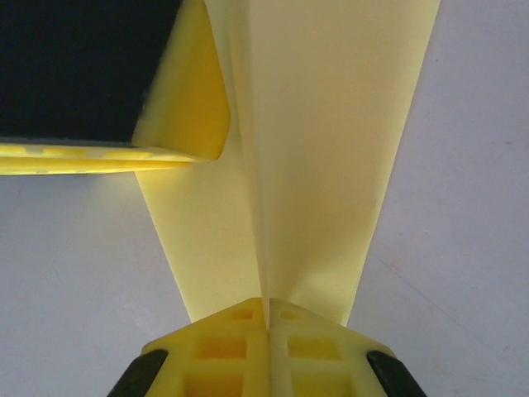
Q: would 0.02 m of forward travel leave the gripper short of the paper at x=326, y=78
Reply YES or NO.
A: YES
Q: If the gripper were to line up with the paper at x=326, y=78, would it shift left or right?
A: right
Q: From the hand camera, give the paper at x=326, y=78's vertical offset from the gripper centerline. A rough figure will do.
A: up 0.06 m
